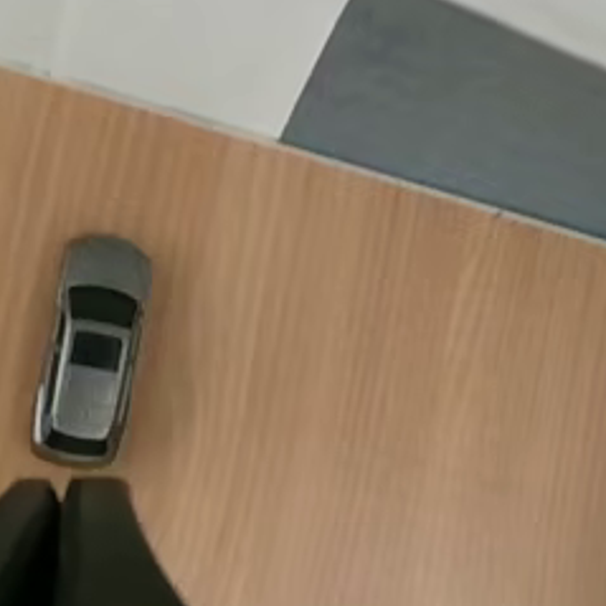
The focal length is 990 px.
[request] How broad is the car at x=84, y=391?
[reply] About 24 mm.
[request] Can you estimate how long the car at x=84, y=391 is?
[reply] About 66 mm.
